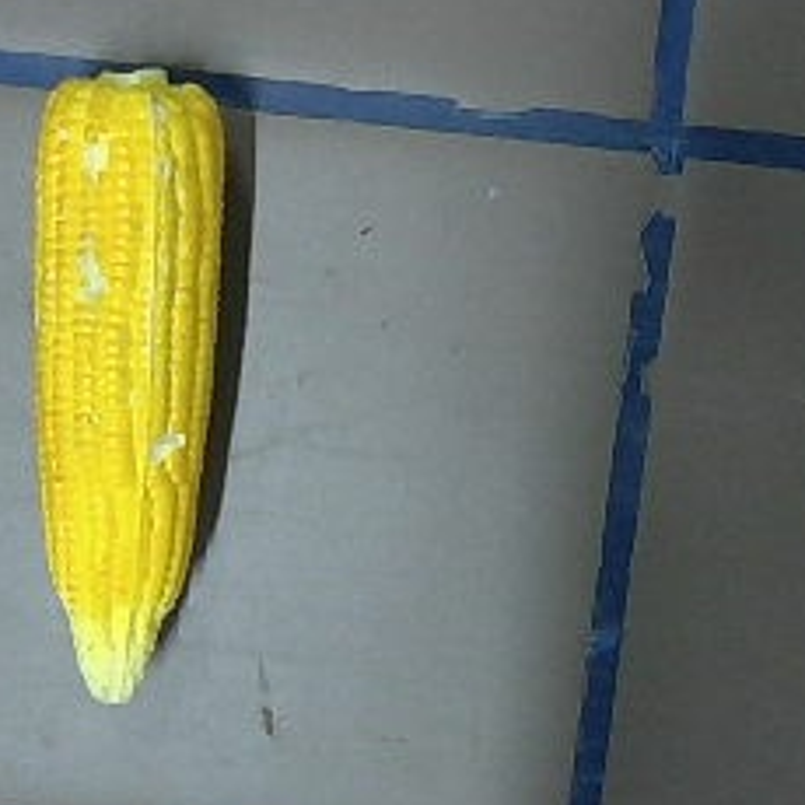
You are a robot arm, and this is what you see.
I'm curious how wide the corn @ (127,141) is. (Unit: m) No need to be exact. About 0.05 m.
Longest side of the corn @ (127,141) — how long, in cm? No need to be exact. About 19 cm.
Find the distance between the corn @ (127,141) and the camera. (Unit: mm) About 441 mm.
